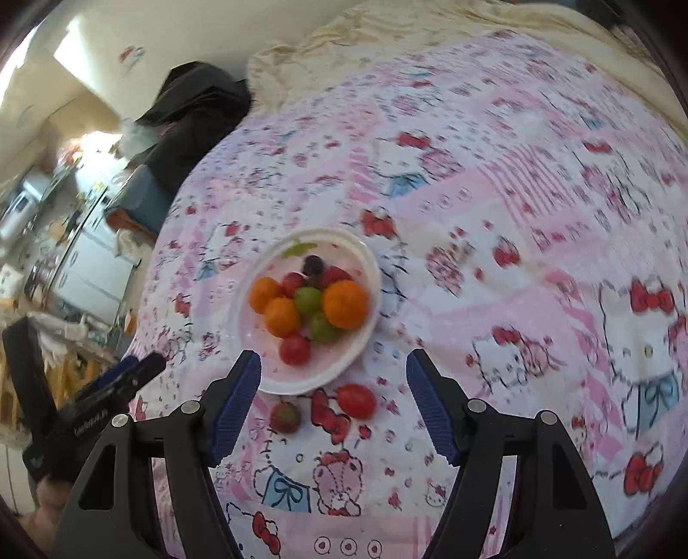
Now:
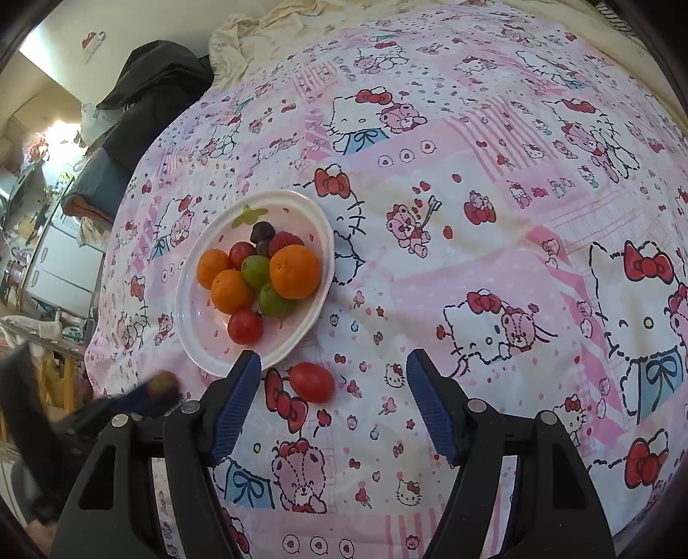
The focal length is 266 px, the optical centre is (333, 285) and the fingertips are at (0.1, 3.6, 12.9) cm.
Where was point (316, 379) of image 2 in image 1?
[359, 398]
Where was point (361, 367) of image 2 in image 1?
[400, 389]
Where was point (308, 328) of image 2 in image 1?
[356, 354]
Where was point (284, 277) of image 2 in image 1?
[335, 308]
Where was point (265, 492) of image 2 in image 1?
[304, 498]
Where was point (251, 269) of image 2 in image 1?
[303, 299]
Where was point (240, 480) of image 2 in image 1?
[280, 486]
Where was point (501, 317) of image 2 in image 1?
[520, 347]
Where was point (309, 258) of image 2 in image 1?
[358, 293]
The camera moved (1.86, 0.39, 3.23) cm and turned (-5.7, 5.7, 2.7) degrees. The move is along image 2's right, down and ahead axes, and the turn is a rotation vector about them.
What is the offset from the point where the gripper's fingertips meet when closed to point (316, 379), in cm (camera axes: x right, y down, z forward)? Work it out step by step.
Match in image 1: (359, 398)
Lens distortion: too large to triangulate
Depth ≈ 18.2 cm
Right of the camera ≈ -1.2 cm
Down from the camera ≈ 6.7 cm
From the fingertips = (right, down, depth) - fingertips = (-1.2, 6.7, 18.2) - (0.1, 3.6, 12.9) = (-1.3, 3.1, 5.3) cm
Between the fingers? no
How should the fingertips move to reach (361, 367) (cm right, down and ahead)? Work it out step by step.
Match in image 1: (400, 389)
Lens distortion: too large to triangulate
Depth ≈ 18.9 cm
Right of the camera ≈ 2.1 cm
Down from the camera ≈ 6.1 cm
From the fingertips = (right, down, depth) - fingertips = (2.1, 6.1, 18.9) - (0.1, 3.6, 12.9) = (2.0, 2.5, 6.0) cm
Between the fingers? no
